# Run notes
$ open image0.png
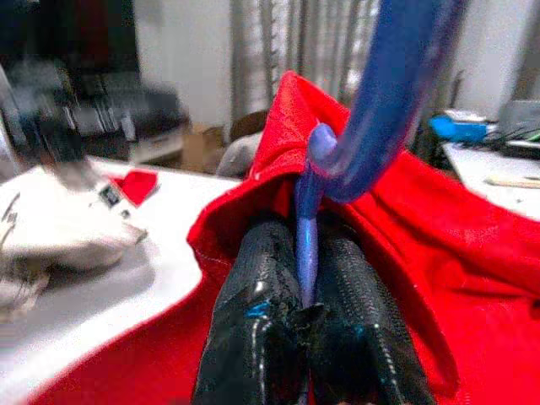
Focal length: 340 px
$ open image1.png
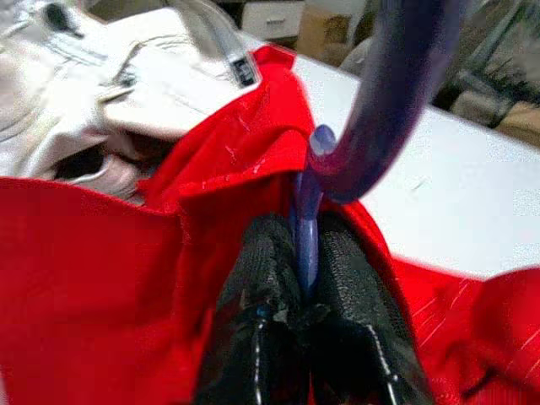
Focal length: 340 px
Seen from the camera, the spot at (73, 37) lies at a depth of 23.4 centimetres.
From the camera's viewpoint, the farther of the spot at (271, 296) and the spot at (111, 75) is the spot at (111, 75).
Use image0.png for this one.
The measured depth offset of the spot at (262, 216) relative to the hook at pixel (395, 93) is 3.5 centimetres.
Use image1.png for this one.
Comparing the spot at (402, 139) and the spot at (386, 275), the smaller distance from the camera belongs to the spot at (402, 139).
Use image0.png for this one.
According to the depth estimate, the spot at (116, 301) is 37.6 centimetres from the camera.
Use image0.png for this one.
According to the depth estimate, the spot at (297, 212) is 7.5 centimetres from the camera.
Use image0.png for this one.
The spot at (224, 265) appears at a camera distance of 9.5 centimetres.
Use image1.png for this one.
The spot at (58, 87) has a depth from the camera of 21.6 centimetres.
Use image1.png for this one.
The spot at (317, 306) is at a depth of 6.1 centimetres.
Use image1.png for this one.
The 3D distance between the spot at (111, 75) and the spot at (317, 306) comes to 22.7 centimetres.
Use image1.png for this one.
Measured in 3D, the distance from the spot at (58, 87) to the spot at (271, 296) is 22.4 centimetres.
